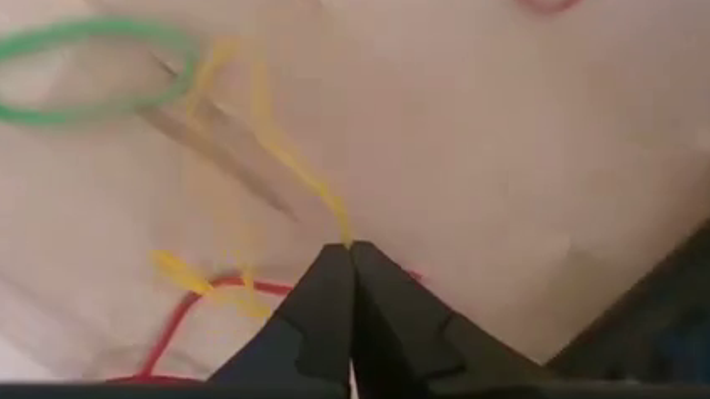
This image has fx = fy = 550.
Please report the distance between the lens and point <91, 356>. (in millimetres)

197 mm

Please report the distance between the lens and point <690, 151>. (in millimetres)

205 mm

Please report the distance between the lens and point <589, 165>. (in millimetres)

200 mm

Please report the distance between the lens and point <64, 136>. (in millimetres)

167 mm

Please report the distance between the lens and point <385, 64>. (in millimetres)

176 mm

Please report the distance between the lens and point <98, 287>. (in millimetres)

188 mm

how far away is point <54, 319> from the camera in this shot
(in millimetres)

190 mm

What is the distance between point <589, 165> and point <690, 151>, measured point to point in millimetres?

36 mm

